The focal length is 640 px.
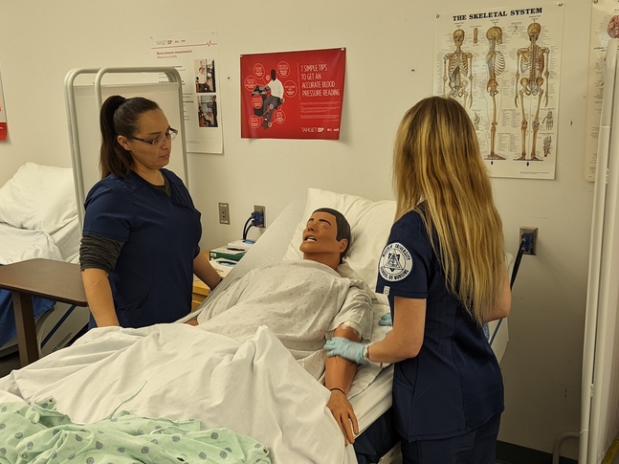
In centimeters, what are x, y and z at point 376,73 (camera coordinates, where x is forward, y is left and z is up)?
(253, -26, 63)

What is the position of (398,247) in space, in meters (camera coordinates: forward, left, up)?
(1.44, -0.20, -0.03)

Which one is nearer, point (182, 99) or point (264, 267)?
point (264, 267)

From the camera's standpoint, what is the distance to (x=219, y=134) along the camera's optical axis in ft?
9.85

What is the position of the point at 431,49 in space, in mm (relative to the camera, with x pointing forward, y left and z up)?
(2378, -454, 678)

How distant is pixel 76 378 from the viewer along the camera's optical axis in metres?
1.51

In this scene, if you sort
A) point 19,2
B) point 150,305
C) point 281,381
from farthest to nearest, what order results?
point 19,2
point 150,305
point 281,381

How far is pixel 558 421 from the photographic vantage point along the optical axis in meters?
2.38

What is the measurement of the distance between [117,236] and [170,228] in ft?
0.64

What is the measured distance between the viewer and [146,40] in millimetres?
3146

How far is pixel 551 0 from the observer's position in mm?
2125

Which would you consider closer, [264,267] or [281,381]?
[281,381]

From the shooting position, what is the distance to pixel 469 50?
2295 millimetres

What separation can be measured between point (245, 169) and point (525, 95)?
1.30 m

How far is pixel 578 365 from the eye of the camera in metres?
2.30

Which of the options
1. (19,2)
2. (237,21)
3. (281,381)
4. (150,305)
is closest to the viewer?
(281,381)

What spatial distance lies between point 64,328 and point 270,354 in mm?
2253

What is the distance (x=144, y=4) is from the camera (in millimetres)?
3109

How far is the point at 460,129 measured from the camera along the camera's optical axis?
1444 millimetres

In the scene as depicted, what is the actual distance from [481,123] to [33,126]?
8.81 ft

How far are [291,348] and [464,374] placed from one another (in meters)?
0.49

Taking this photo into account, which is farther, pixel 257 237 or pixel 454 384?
pixel 257 237

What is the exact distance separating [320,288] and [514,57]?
1070 mm
